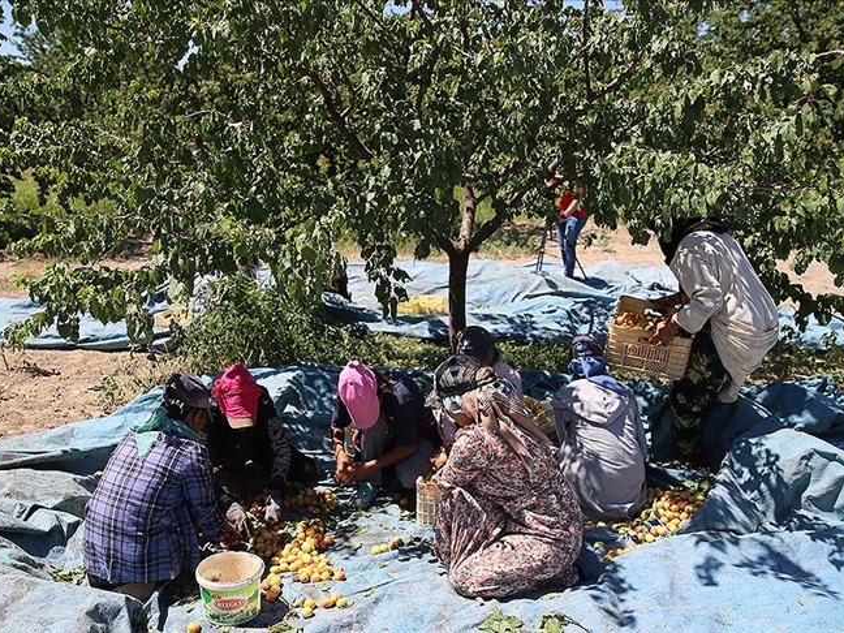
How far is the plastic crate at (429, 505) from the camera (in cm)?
435.2
